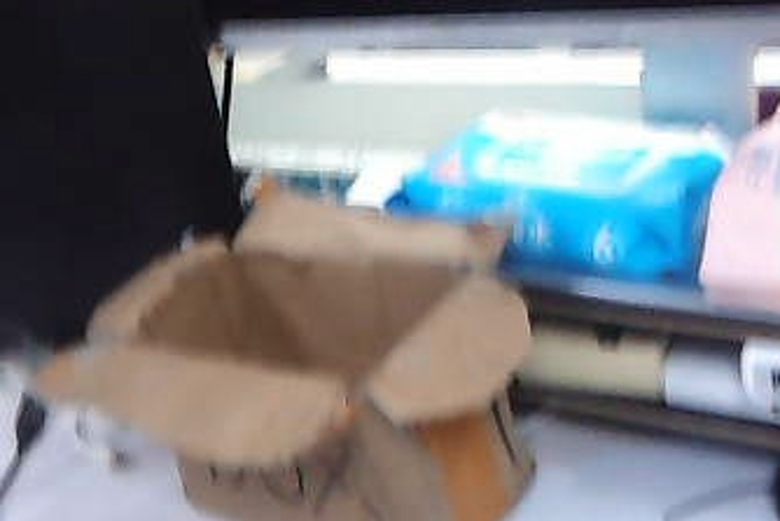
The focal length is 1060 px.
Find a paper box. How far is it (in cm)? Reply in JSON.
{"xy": [274, 391], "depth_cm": 54.1}
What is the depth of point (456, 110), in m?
0.919
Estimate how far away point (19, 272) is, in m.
0.811
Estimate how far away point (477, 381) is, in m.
0.514
